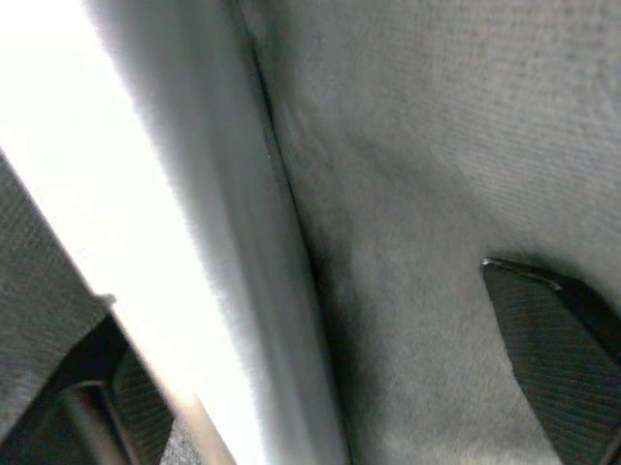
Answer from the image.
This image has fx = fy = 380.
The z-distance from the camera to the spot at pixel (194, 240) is 6 cm.
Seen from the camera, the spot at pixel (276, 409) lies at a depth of 7 cm.
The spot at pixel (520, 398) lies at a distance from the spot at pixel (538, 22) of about 9 cm.
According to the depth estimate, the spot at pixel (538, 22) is 6 cm from the camera.
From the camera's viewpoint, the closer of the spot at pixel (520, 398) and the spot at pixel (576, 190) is the spot at pixel (576, 190).
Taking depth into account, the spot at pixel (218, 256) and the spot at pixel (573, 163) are 6 cm apart.
